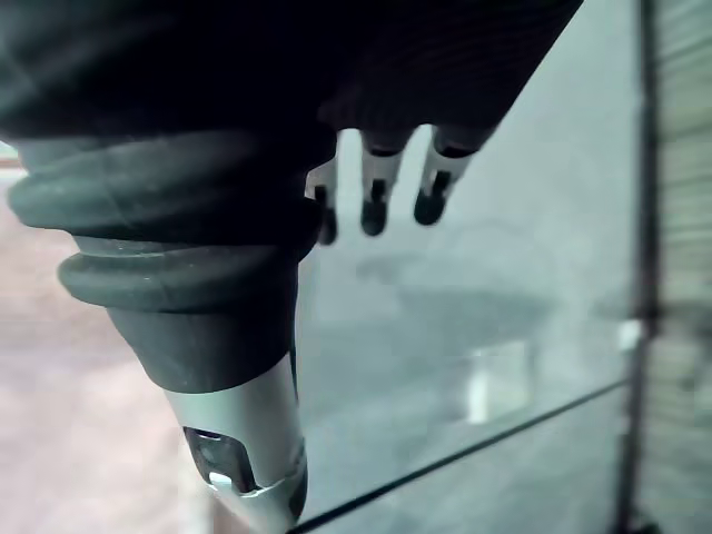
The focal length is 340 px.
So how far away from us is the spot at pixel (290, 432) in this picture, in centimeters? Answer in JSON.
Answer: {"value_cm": 7.8}
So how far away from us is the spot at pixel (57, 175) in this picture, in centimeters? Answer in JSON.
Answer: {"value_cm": 4.4}
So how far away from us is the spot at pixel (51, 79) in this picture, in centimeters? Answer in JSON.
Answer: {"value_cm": 3.4}
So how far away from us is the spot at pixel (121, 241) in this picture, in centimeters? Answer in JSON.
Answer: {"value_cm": 5.1}
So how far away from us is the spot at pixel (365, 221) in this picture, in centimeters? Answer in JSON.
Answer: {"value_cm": 18.5}
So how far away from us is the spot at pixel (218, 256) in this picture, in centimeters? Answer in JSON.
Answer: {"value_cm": 5.3}
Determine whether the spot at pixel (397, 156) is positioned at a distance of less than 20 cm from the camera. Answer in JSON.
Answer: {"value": true}
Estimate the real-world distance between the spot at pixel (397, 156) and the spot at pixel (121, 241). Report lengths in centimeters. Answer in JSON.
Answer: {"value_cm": 10.7}
